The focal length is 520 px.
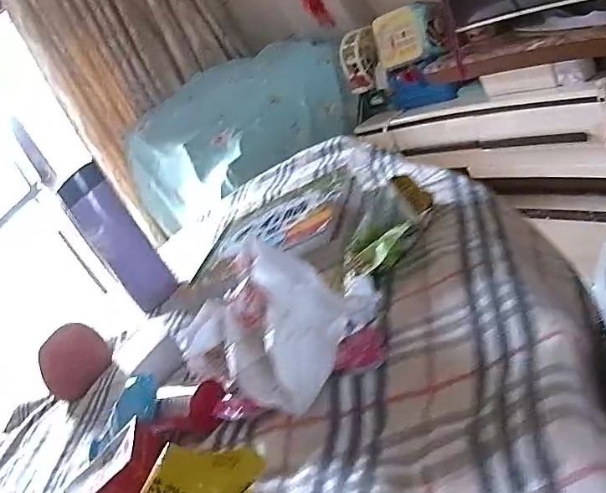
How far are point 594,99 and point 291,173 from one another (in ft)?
2.514

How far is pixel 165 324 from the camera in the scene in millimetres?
532

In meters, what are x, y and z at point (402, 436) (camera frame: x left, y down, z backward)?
(-0.042, 0.082, -0.210)

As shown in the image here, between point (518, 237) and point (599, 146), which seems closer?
point (518, 237)

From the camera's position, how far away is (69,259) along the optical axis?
12.275 feet

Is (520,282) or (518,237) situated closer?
(520,282)

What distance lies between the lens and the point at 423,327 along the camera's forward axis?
0.873 feet

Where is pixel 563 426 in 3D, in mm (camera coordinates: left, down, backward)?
(-87, 59, -149)

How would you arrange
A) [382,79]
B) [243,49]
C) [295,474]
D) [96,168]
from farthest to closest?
[243,49], [382,79], [96,168], [295,474]

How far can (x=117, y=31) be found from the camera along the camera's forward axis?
238.7 centimetres

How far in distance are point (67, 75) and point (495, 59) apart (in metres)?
2.001

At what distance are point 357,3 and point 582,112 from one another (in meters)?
1.149

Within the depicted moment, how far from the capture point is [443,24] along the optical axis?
154.4cm

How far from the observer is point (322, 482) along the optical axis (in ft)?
0.694

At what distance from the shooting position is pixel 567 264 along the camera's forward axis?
30.4 centimetres

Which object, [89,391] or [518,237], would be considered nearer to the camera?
[518,237]

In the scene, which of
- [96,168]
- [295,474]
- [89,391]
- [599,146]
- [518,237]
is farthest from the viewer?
[599,146]

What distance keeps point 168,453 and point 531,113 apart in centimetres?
124.2

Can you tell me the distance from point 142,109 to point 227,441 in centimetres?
250.2

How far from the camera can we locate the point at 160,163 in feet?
7.188

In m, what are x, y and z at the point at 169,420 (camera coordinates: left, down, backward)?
(0.090, 0.106, -0.314)

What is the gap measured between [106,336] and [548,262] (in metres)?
0.545

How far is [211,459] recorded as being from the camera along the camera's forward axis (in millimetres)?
220
